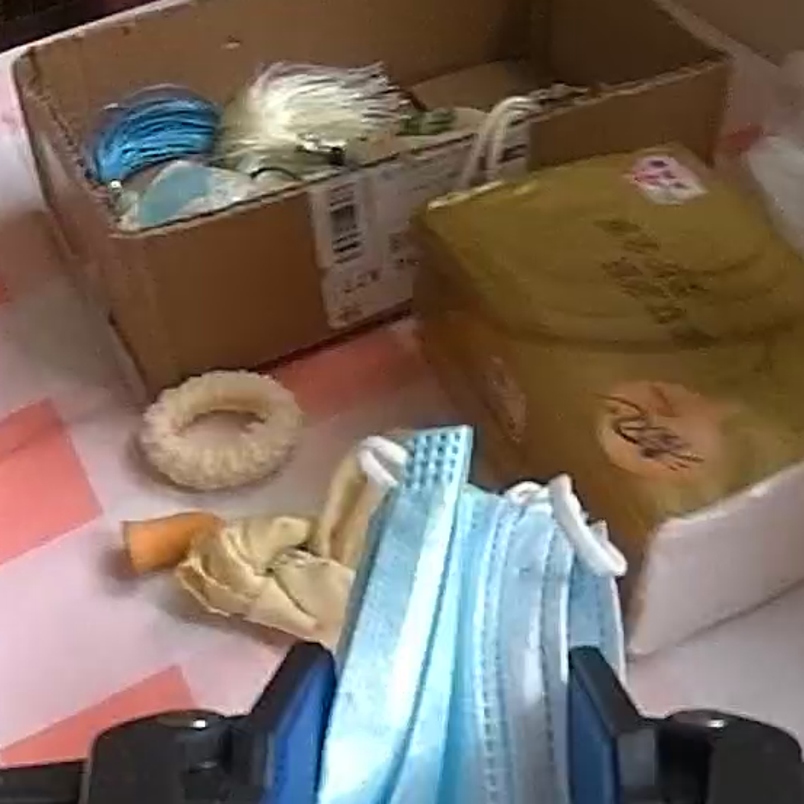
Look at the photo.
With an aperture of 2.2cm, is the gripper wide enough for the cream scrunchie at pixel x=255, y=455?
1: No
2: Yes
1
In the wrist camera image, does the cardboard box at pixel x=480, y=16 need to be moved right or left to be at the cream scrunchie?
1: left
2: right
1
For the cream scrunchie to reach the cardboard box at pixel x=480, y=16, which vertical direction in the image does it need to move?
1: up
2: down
1
